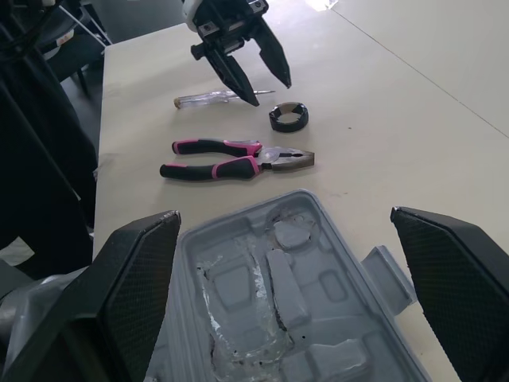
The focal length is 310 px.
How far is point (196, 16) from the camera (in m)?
0.303
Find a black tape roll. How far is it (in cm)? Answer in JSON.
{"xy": [287, 107], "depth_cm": 36.1}
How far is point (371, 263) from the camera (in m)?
0.211
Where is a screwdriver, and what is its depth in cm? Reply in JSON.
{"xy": [215, 97], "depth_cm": 40.7}
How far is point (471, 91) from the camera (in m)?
0.351
